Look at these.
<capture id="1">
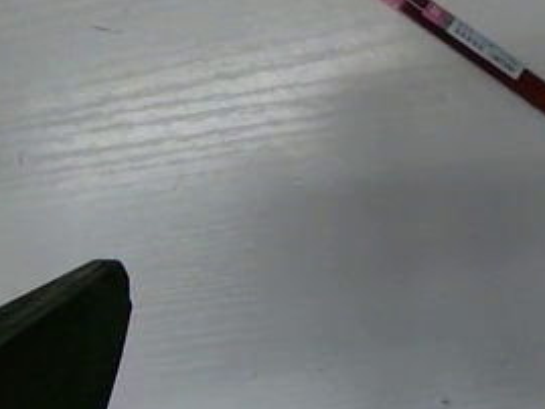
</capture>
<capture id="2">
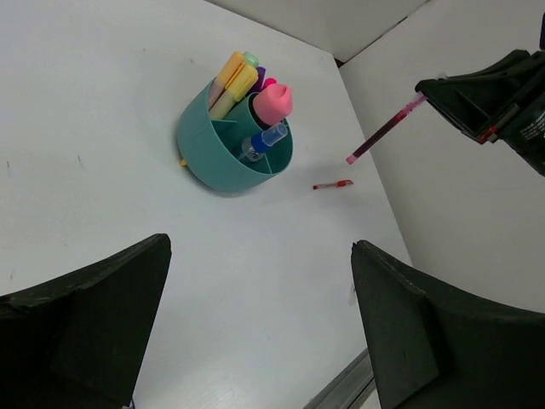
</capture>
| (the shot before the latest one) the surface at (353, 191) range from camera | 0.287 meters |
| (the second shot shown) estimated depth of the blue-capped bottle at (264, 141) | 0.381 meters |
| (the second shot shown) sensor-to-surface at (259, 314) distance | 0.467 meters |
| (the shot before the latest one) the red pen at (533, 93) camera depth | 0.272 meters |
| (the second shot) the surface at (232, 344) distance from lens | 0.423 meters |
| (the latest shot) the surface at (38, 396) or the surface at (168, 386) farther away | The surface at (168, 386) |
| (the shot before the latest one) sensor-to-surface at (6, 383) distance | 0.109 meters |
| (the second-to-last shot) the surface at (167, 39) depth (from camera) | 0.287 meters |
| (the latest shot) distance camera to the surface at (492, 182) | 0.770 meters |
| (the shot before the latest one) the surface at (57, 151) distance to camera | 0.296 meters |
